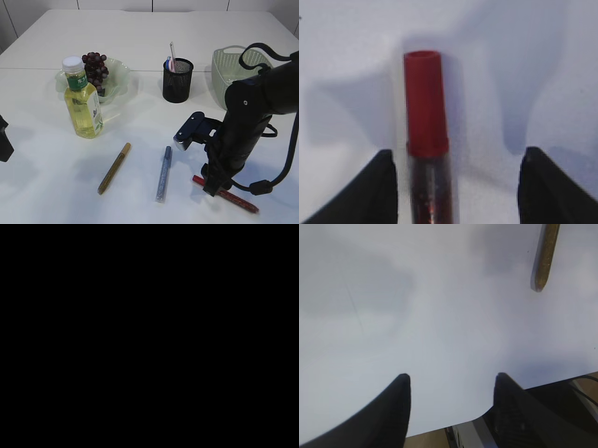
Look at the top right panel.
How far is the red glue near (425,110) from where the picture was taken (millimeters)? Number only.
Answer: 116
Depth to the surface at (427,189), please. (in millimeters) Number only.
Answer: 124
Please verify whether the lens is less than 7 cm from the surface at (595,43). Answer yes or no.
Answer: no
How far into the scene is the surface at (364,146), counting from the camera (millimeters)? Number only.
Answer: 132
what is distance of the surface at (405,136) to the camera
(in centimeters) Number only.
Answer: 13.0
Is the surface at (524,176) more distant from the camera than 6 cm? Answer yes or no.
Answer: yes
